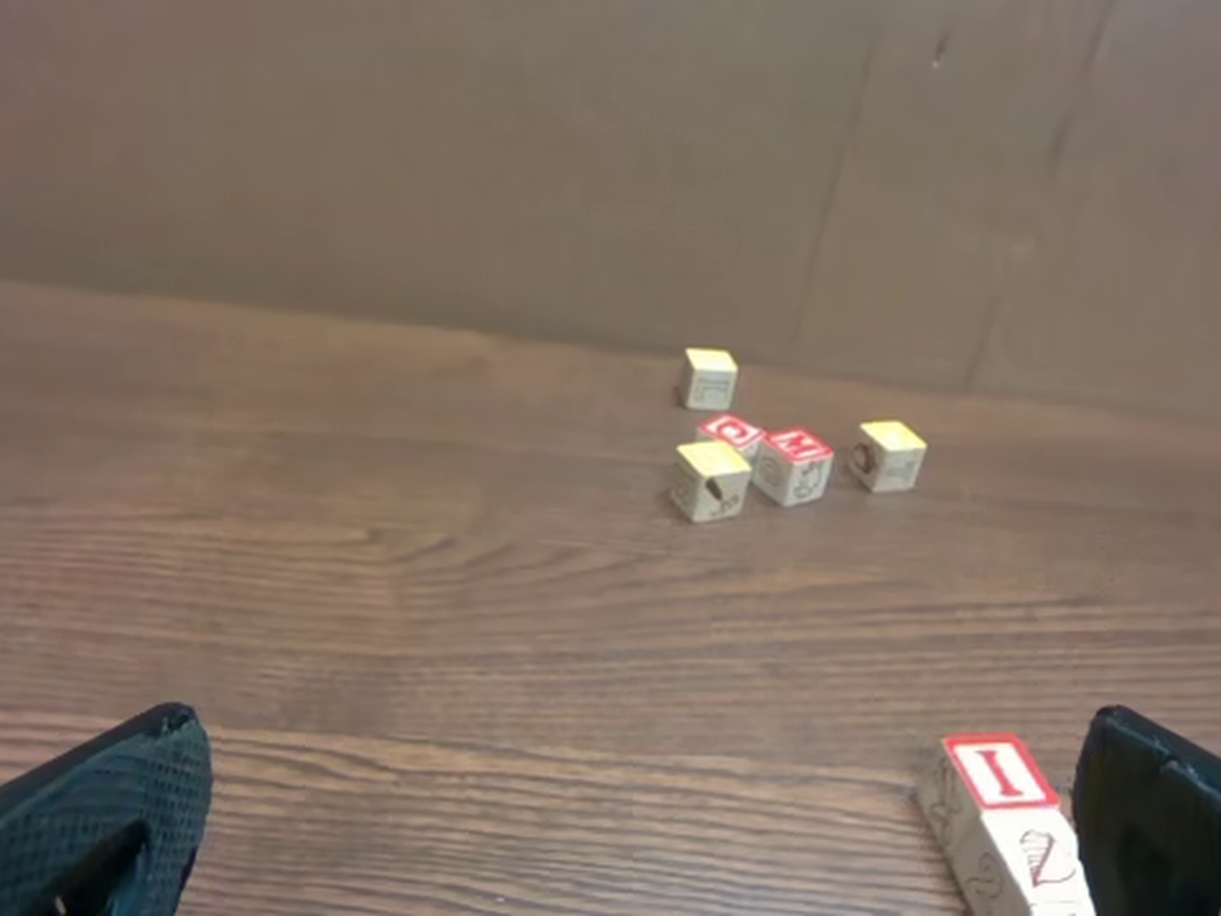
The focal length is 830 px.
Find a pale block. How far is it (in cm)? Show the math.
Pixel: (794, 456)
Endpoints: (782, 505), (803, 429)
Size in the image = sqrt((803 - 782)**2 + (505 - 429)**2) = 79 px
True size ~ 4.6 cm
Depth = focal length * true size / size in the image = 830 * 4.6 / 79 = 48.3 cm
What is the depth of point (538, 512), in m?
0.424
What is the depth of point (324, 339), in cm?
56.5
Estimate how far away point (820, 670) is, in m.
0.352
